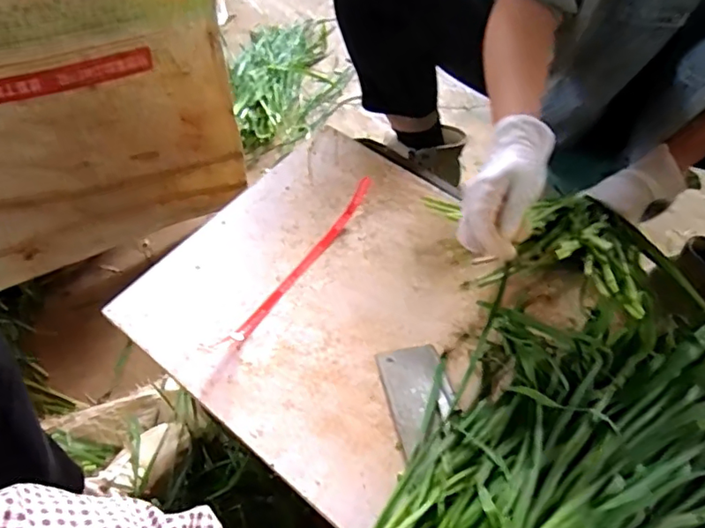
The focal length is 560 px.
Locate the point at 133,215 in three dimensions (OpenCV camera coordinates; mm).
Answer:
(-353, -78, 875)

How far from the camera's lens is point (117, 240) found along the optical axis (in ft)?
2.88

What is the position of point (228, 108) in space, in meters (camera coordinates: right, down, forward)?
(-0.200, -0.250, 0.889)

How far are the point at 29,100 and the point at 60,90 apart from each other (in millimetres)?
42

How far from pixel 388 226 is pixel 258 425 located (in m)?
0.27

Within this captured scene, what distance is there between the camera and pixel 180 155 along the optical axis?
2.866 ft

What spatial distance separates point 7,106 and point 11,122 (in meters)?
0.02

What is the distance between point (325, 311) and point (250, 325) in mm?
81

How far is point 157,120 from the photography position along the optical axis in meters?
0.83

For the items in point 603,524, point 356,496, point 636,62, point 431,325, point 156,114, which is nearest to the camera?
point 603,524

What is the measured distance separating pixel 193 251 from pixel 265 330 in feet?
0.42

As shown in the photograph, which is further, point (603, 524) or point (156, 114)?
point (156, 114)

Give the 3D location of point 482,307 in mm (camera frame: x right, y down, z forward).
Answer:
(133, 45, 600)

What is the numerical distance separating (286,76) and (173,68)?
329 millimetres

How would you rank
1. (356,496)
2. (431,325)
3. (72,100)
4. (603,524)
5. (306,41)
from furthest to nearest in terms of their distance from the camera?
(306,41), (72,100), (431,325), (356,496), (603,524)

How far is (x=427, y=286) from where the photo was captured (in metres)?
0.61

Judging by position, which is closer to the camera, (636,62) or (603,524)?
(603,524)

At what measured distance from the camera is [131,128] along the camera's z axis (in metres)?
0.81

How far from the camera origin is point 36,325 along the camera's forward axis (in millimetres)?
823

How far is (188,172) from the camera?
0.89 m

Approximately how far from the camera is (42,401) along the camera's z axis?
0.77 m

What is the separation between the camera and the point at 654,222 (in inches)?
37.92

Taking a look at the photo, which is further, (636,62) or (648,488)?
(636,62)
